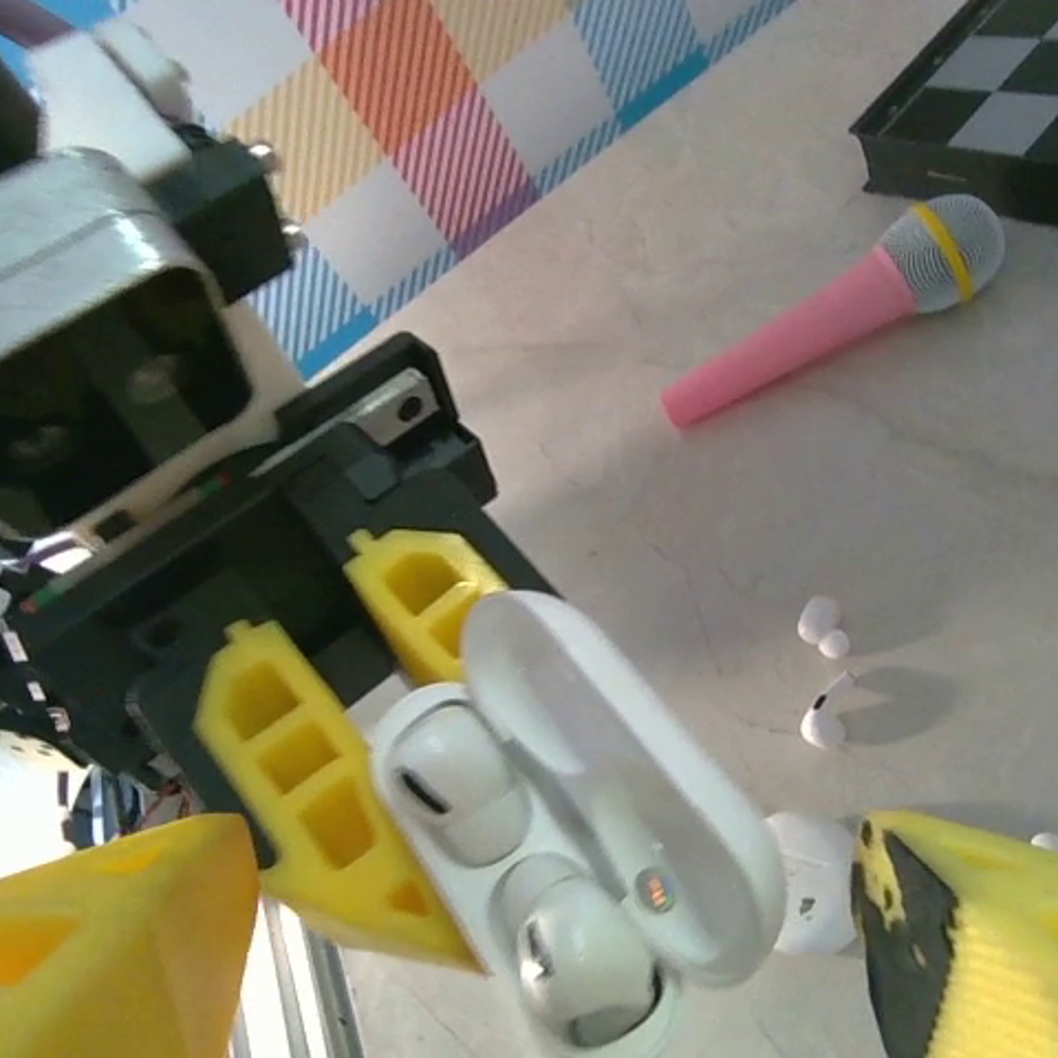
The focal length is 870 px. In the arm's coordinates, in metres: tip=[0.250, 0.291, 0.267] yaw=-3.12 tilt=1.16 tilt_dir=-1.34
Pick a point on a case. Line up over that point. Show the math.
Case: at (605, 847)
Going straight down, the gripper lands at: (629, 908)
Gap right in the image ≈ -0.004 m
Gap up in the image ≈ 0.009 m
Image right, in the arm's axes = (cos(yaw), sin(yaw)) = (cos(-3.12), sin(-3.12)) = (-1.000, -0.022)
Image up, in the arm's axes = (-sin(yaw), cos(yaw)) = (0.022, -1.000)
Move = gap right × image right + gap up × image up = -0.004 × (-1.000, -0.022) + 0.009 × (0.022, -1.000) = (0.004, -0.009) m
New position = tip + move = (0.250, 0.291) + (0.004, -0.009) = (0.254, 0.282) m
Distance to move = √(0.004² + (-0.009)²) = 0.010 m
Already lined up (within 0.02 m)? 0.010 < 0.02, so yes
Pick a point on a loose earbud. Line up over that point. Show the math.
Loose earbud: at (825, 721)
Going straight down, the gripper lands at: (629, 908)
Gap right in the image ≈ 0.004 m
Gap up in the image ≈ 0.120 m
Image right, in the arm's axes = (cos(yaw), sin(yaw)) = (cos(-3.12), sin(-3.12)) = (-1.000, -0.022)
Image up, in the arm's axes = (-sin(yaw), cos(yaw)) = (0.022, -1.000)
Move = gap right × image right + gap up × image up = 0.004 × (-1.000, -0.022) + 0.120 × (0.022, -1.000) = (-0.001, -0.120) m
New position = tip + move = (0.250, 0.291) + (-0.001, -0.120) = (0.249, 0.171) m
Distance to move = √((-0.001)² + (-0.120)²) = 0.120 m
Already lined up (within 0.02 m)? 0.120 ≥ 0.02, so no
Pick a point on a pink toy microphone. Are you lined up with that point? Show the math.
Pink toy microphone: at (836, 309)
Going straight down, the gripper lands at: (629, 908)
Gap right in the image ≈ 0.054 m
Gap up in the image ≈ 0.316 m
Image right, in the arm's axes = (cos(yaw), sin(yaw)) = (cos(-3.12), sin(-3.12)) = (-1.000, -0.022)
Image up, in the arm's axes = (-sin(yaw), cos(yaw)) = (0.022, -1.000)
Move = gap right × image right + gap up × image up = 0.054 × (-1.000, -0.022) + 0.316 × (0.022, -1.000) = (-0.047, -0.317) m
New position = tip + move = (0.250, 0.291) + (-0.047, -0.317) = (0.203, -0.026) m
Distance to move = √((-0.047)² + (-0.317)²) = 0.320 m
Lined up (within 0.02 m)? 0.320 ≥ 0.02, so no
